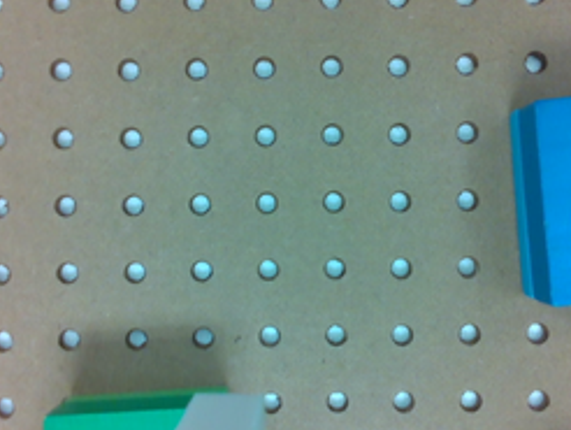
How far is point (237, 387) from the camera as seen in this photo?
10.61 inches

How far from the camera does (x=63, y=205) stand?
0.892 ft

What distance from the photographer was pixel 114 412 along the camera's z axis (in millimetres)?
241

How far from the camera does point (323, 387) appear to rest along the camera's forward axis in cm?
26.8

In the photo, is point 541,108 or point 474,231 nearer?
point 541,108

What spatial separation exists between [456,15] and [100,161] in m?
0.14

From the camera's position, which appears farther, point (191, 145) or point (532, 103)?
point (191, 145)

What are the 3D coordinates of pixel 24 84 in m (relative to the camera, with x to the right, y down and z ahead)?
(-0.097, -0.048, 0.271)

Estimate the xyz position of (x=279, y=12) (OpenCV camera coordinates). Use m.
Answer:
(-0.002, -0.075, 0.268)

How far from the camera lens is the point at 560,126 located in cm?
23.7

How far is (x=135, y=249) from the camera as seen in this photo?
26.9cm

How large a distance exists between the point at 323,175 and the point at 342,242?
26 mm

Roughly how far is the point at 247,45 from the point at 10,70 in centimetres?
8.9

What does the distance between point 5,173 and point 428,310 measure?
0.17 m

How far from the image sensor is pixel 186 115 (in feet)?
0.88

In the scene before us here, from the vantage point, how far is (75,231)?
270mm

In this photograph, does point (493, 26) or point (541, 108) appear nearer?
point (541, 108)

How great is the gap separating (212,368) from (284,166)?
0.266ft

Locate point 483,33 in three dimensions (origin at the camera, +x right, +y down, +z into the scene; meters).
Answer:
(0.074, -0.067, 0.267)

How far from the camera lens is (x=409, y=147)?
26.7cm

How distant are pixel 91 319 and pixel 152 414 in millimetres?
50
